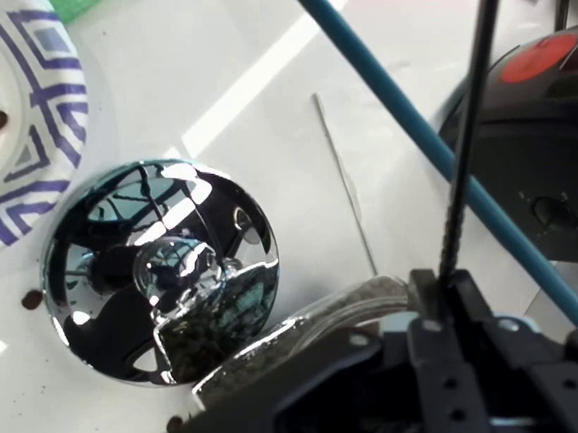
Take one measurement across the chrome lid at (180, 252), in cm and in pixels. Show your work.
Physical size ~ 12.6 cm
Edges: (64, 344), (251, 197)
Size in the image = sqrt((251 - 64)**2 + (344 - 197)**2) = 238 px
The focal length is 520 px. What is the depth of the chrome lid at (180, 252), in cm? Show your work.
Distance from the camera = focal length * physical size / size in the image = 520 * 12.6 / 238 = 27.5 cm
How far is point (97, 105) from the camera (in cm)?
27.3
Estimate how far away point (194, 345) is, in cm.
29.6
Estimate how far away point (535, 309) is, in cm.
47.1
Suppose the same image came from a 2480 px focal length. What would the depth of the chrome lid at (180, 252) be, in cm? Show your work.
Distance from the camera = focal length * physical size / size in the image = 2480 * 12.6 / 238 = 131.3 cm
